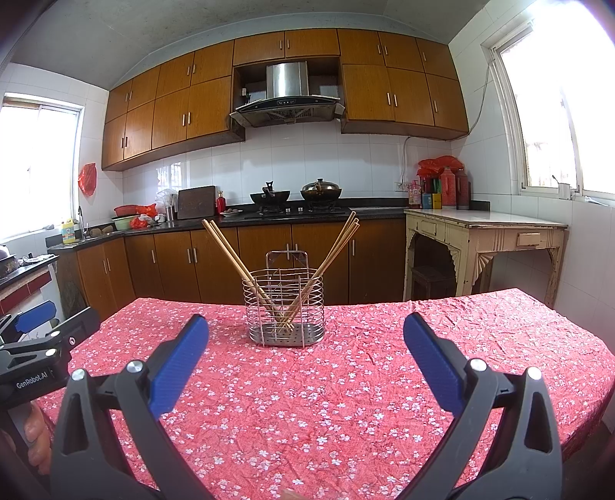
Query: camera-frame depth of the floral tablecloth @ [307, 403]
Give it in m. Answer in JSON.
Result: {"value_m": 0.263}
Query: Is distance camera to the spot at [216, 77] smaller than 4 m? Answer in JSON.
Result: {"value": true}
